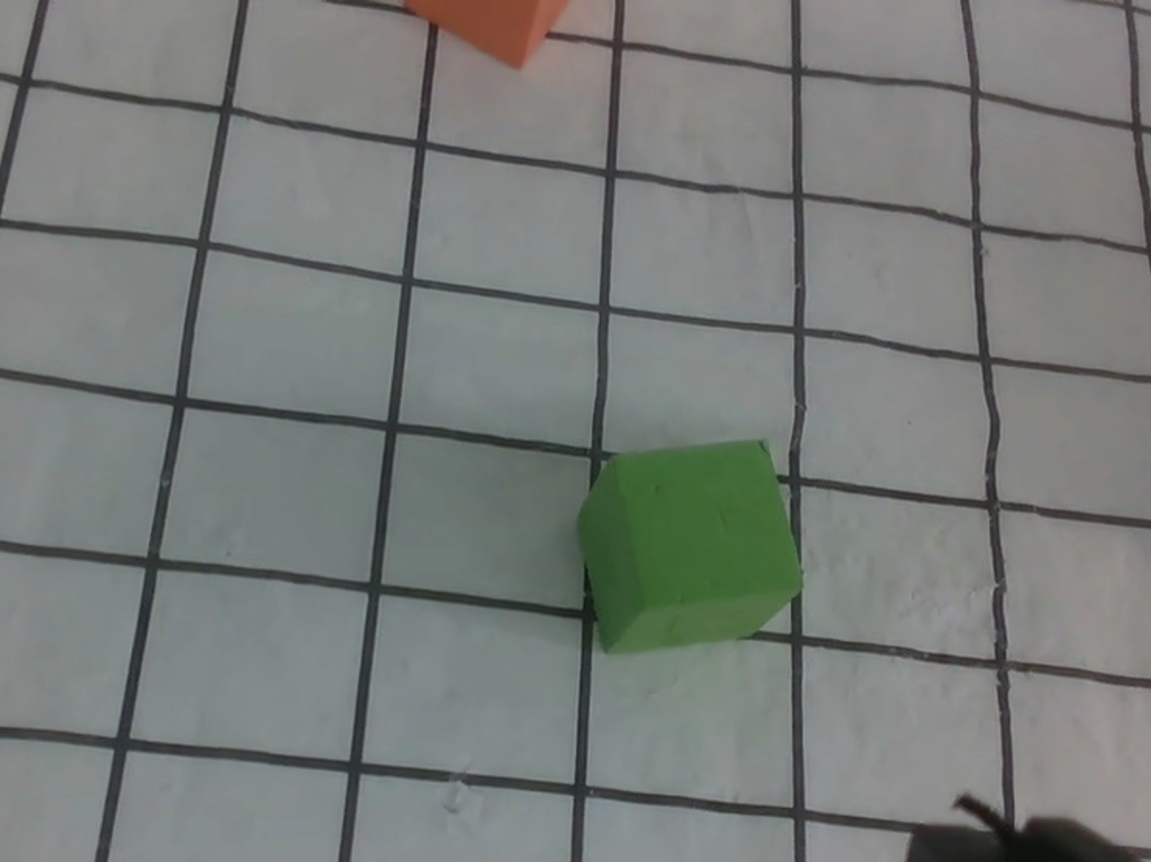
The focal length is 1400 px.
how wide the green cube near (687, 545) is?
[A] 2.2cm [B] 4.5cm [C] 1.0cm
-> B
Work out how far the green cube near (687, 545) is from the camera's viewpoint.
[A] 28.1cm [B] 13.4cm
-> A
